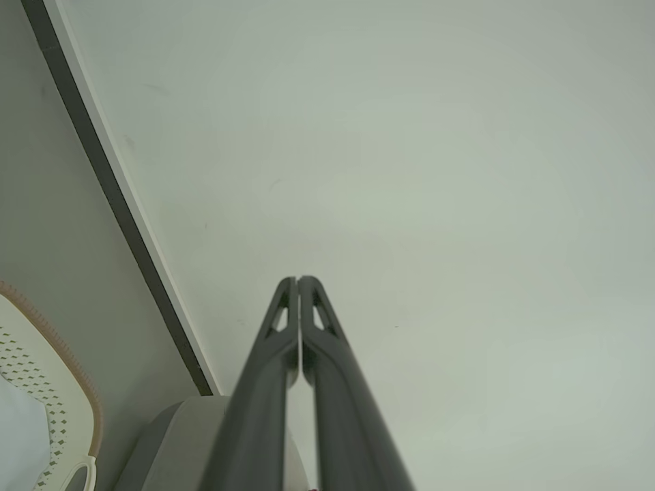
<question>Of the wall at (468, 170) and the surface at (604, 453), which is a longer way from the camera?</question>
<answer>the surface at (604, 453)</answer>
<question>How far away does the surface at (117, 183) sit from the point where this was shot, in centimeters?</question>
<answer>65.1 centimeters</answer>
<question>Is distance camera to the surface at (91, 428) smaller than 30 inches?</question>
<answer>yes</answer>
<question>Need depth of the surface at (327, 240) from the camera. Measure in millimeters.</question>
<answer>729 millimeters</answer>
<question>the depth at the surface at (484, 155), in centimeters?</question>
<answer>64.6 centimeters</answer>
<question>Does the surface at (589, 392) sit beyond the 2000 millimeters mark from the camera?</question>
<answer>no</answer>
